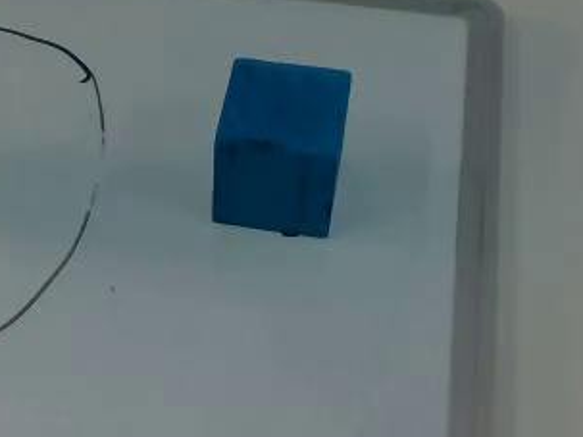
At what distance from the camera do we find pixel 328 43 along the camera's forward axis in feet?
1.89

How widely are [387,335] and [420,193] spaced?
79mm

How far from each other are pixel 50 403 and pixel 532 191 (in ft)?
0.75

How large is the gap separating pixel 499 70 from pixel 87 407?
0.862 ft

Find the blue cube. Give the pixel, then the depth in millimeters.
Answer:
(281,147), 456 millimeters

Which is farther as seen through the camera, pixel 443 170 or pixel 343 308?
pixel 443 170

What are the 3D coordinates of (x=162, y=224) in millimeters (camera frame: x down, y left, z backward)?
(2, 55, -495)

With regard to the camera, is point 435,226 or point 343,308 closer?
point 343,308

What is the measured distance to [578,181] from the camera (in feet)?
1.73

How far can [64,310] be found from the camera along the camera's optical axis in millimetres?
463

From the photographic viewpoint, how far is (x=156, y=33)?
0.58 m

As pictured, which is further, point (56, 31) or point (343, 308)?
point (56, 31)

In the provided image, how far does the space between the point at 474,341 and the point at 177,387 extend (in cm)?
11.7

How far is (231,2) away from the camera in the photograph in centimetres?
59.6

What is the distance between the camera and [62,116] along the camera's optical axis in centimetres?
53.6

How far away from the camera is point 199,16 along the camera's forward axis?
0.59 meters

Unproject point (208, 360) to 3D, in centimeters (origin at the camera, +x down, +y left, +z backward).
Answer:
(5.5, 3.2, -45.0)

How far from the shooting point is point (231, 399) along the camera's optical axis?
440 millimetres
